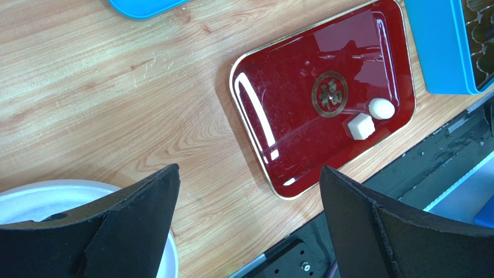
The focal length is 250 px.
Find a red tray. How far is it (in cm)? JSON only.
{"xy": [278, 87], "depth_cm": 27.3}
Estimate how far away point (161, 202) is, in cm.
11.9
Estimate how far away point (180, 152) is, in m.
0.247
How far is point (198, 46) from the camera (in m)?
0.236
